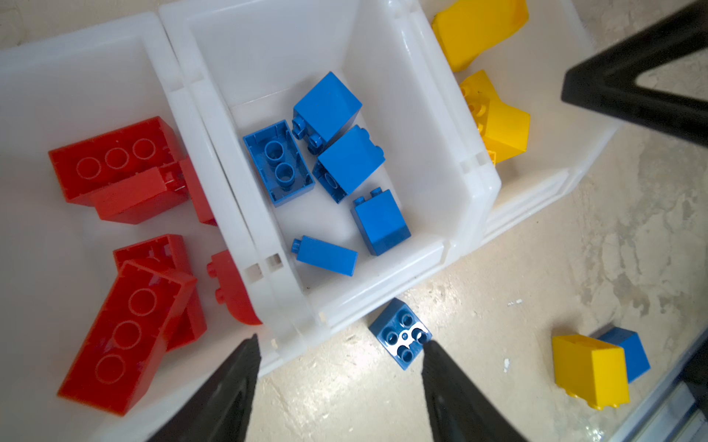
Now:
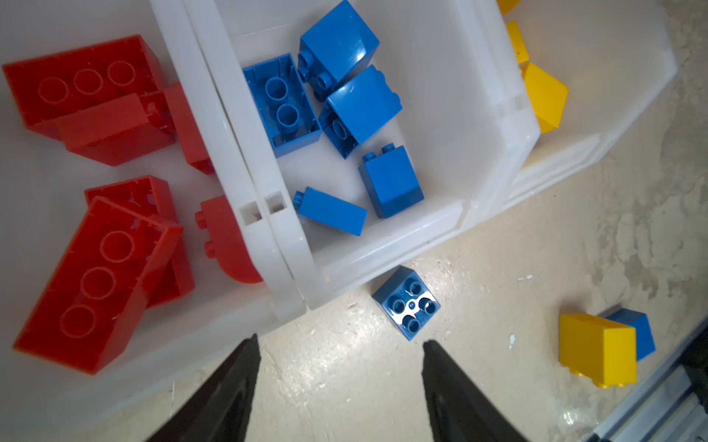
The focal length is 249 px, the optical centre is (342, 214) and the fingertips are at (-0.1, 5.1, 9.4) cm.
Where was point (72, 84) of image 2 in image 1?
[104, 161]
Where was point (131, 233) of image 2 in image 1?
[154, 290]
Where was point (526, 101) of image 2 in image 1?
[486, 157]
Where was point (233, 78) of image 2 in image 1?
[232, 152]
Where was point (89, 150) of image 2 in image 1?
[117, 216]
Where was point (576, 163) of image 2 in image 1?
[550, 195]
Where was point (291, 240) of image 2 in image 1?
[288, 293]
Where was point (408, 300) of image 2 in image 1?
[401, 331]
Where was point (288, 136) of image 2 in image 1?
[286, 188]
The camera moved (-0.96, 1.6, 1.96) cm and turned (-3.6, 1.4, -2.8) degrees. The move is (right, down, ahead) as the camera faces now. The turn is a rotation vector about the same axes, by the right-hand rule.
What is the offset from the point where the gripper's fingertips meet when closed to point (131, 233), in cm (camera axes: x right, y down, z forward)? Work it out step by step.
Match in image 1: (154, 290)
Lens distortion: small, but non-square pixels can throw off triangulation
Estimated depth ≈ 11.0 cm
Right of the camera = (x − centre x) × depth / focal length = (131 − 342) × 11.0 / 249 = -9.3 cm
Down from the camera = (y − centre y) × depth / focal length = (233 − 214) × 11.0 / 249 = 0.8 cm
From the fingertips = (right, down, depth) − fingertips = (-9.3, 0.8, 11.0) − (-0.1, 5.1, 9.4) = (-9.2, -4.3, 1.6) cm
Would the fingertips close on that exact spot? no
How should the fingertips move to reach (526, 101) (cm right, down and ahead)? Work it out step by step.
Match in image 1: (486, 157)
Lens distortion: small
Without the rotation = (486, 157) rotated by (3.6, -1.4, 2.8) degrees = (483, 148)
Parallax in y = 148 − 101 = 47 px
Pixels from centre = 148 − 214 = -66 px
Depth = (focal length × move down − pixels from centre × move ahead) / parallax = (249 × 1.6 − (-66) × 1.96) / 47 = (398.4 − (-129.36)) / 47 = 527.76 / 47 = 11.2 cm
Right of the camera ≈ 8.4 cm
Down from the camera ≈ -4.8 cm
From the fingertips = (right, down, depth) − fingertips = (8.4, -4.8, 11.2) − (-0.1, 5.1, 9.4) = (8.5, -9.9, 1.8) cm
Would the fingertips close on that exact spot? no
